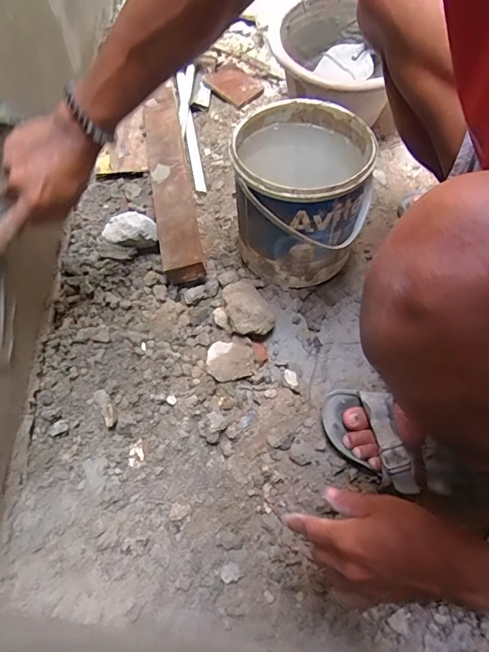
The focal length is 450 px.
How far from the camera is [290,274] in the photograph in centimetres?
65.6

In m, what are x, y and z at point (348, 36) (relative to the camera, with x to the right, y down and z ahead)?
(0.187, -0.518, 0.813)

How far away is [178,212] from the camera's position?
683mm

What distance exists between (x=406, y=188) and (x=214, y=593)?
2.195 ft

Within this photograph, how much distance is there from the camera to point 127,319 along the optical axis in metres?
0.643

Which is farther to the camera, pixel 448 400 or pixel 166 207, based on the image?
pixel 166 207

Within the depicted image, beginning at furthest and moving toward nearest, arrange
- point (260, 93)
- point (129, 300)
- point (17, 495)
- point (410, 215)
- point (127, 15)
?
point (260, 93) > point (129, 300) > point (17, 495) > point (127, 15) > point (410, 215)

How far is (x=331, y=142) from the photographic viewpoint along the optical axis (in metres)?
0.615

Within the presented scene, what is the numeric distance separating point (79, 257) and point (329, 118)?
411mm

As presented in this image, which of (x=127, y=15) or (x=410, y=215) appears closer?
(x=410, y=215)

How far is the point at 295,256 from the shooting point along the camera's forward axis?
62.2 centimetres

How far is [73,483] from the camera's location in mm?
551

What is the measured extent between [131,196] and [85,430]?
1.260ft

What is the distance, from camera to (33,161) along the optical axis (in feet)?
1.484

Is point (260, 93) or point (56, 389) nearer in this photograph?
point (56, 389)

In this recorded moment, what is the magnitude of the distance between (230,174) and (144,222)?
0.664 ft

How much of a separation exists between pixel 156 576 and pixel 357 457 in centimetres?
26.5

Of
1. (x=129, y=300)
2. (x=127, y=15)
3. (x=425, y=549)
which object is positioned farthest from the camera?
(x=129, y=300)

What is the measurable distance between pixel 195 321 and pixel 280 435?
0.663ft

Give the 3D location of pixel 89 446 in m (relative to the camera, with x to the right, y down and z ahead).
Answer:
(-0.199, 0.154, 0.580)

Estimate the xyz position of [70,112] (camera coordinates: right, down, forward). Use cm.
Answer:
(-16.9, -20.7, 44.1)

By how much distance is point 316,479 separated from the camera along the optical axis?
0.551 m

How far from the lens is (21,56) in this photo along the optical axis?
56.4 centimetres
